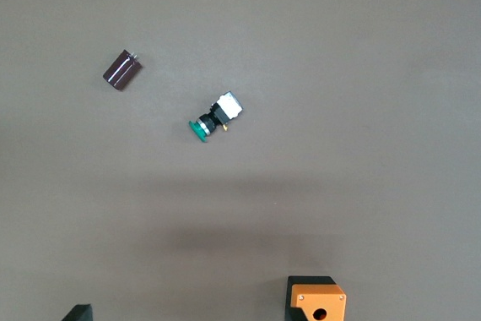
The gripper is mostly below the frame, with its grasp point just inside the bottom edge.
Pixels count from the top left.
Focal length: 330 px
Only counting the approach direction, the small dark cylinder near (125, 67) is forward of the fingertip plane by three hundred thirty-one millimetres.
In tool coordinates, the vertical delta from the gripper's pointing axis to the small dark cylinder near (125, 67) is two hundred six millimetres up.
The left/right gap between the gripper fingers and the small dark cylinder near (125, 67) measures one hundred twelve millimetres to the left.
